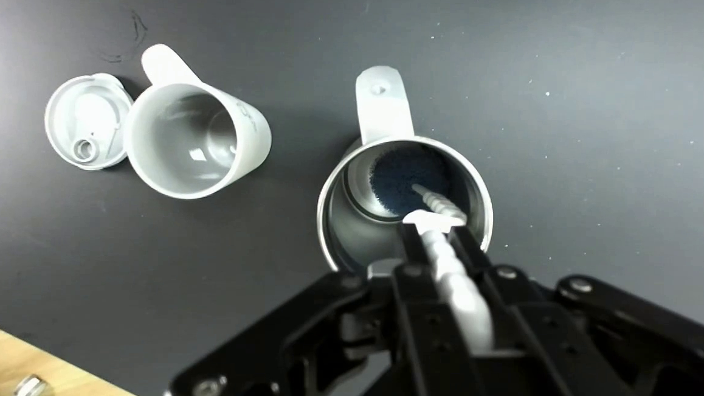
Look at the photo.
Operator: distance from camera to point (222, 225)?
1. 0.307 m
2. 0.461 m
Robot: 2
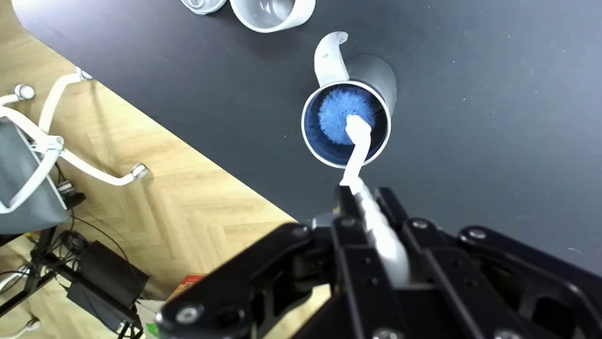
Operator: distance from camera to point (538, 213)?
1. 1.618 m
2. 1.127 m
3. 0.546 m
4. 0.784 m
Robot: 3
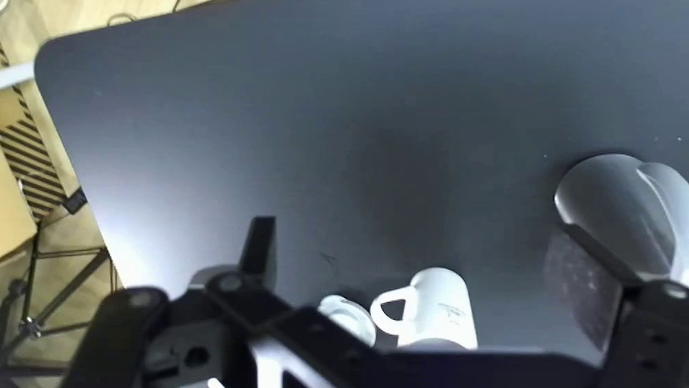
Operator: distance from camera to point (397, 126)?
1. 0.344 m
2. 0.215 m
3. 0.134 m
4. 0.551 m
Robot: 4
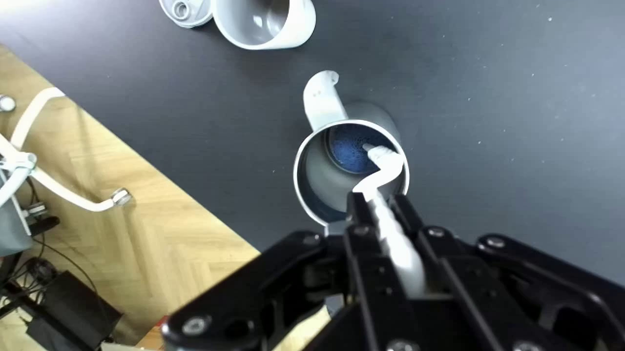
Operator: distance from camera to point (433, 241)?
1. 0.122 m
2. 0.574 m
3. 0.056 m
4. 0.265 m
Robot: 1
